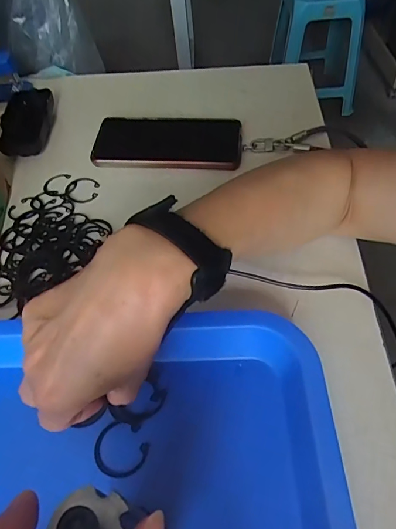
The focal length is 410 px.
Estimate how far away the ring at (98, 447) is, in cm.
27.9
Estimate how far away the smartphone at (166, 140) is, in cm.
45.9
